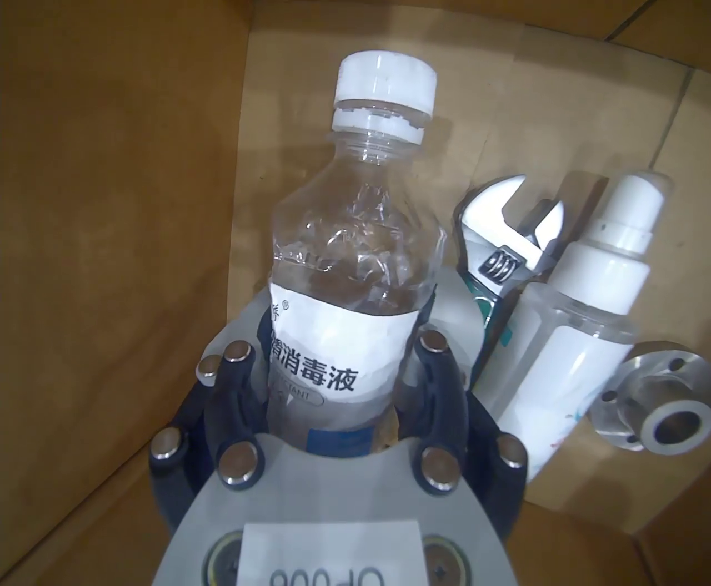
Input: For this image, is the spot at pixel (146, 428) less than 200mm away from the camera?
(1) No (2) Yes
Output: (2)
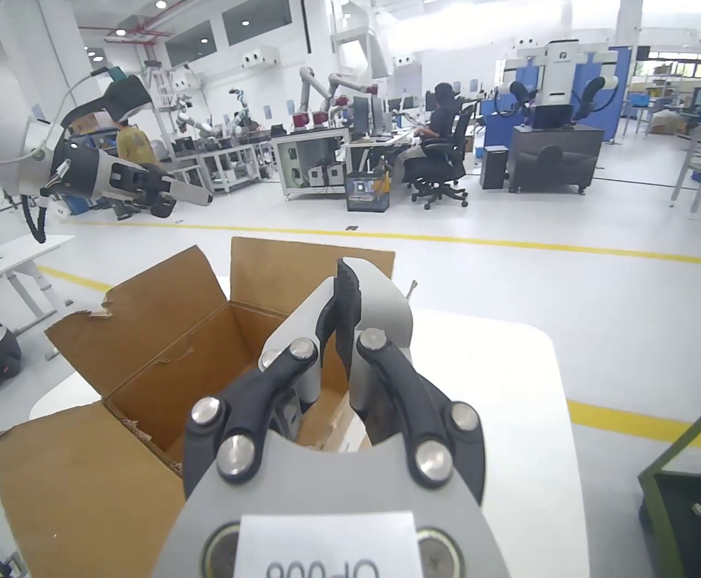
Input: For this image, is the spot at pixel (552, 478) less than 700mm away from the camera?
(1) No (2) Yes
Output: (2)
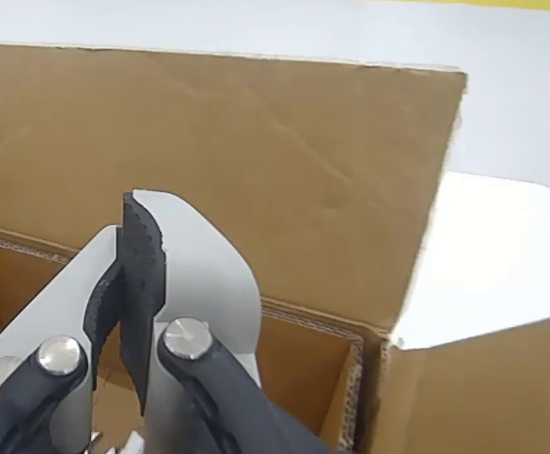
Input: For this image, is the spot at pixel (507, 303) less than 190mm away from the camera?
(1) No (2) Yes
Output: (1)
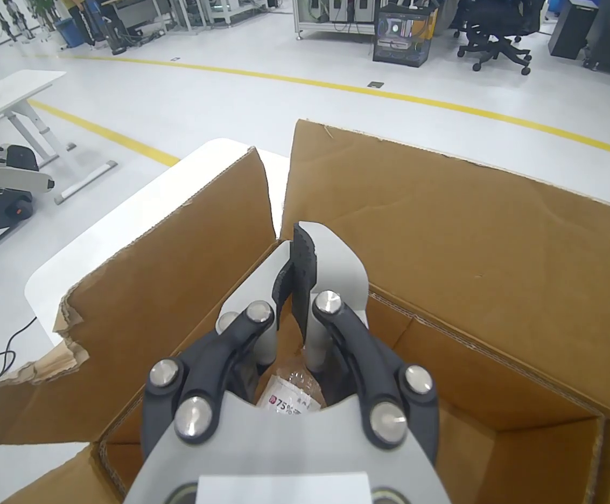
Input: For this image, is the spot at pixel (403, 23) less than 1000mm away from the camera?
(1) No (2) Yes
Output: (1)
